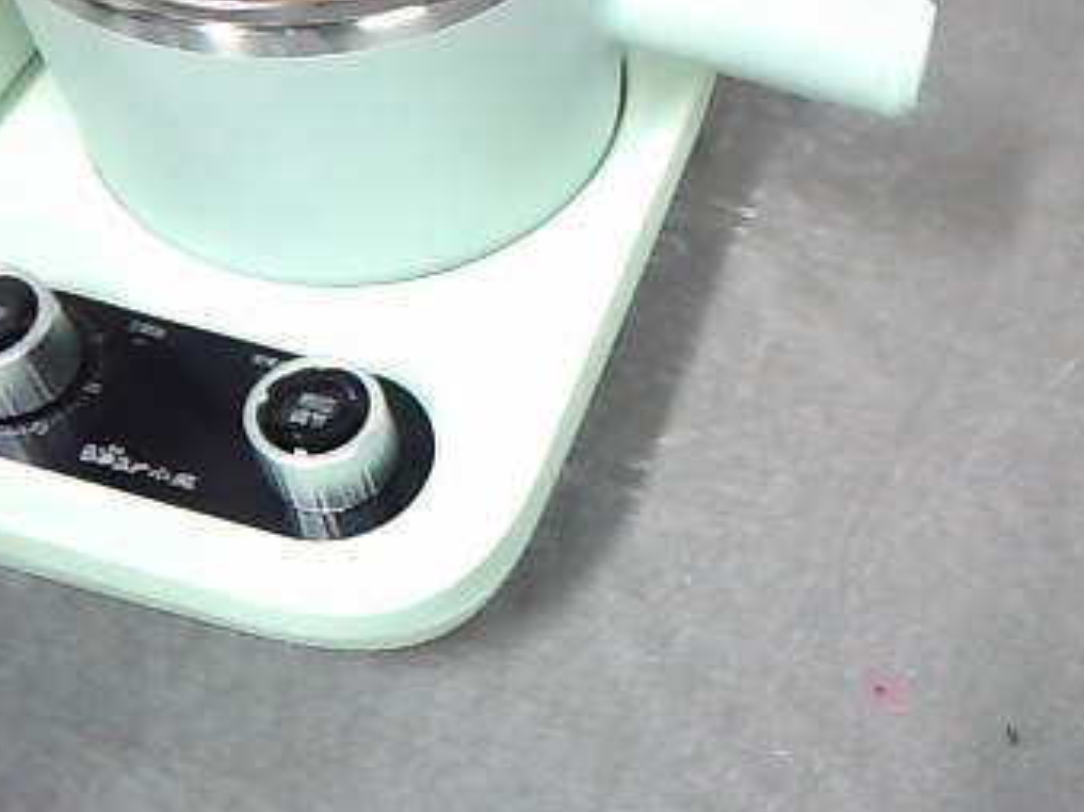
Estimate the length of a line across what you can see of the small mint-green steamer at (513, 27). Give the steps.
Real size ≈ 21.4 cm
Opposite edges: (30, 27), (932, 27)
Size in the image = 932 - 30 = 902 px
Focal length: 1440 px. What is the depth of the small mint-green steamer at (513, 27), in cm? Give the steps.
Distance = focal length * real size / size in the image = 1440 * 21.4 / 902 = 34.2 cm
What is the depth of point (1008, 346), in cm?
45.6
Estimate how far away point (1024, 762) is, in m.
0.386
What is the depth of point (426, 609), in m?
0.345
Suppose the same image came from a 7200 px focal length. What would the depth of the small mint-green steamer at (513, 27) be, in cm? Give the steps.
Distance = focal length * real size / size in the image = 7200 * 21.4 / 902 = 170.8 cm
